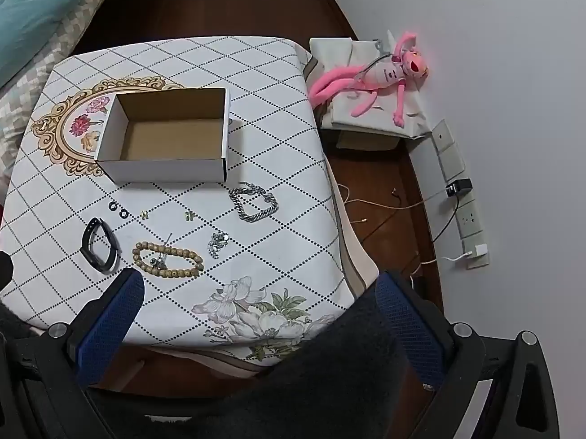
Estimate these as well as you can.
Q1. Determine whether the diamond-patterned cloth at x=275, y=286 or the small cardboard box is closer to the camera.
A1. the diamond-patterned cloth

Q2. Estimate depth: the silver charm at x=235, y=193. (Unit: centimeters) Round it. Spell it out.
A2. thirty-nine centimetres

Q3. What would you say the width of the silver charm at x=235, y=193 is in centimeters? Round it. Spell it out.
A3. five centimetres

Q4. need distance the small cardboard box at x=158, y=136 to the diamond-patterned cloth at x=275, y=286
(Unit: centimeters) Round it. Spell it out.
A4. twenty-nine centimetres

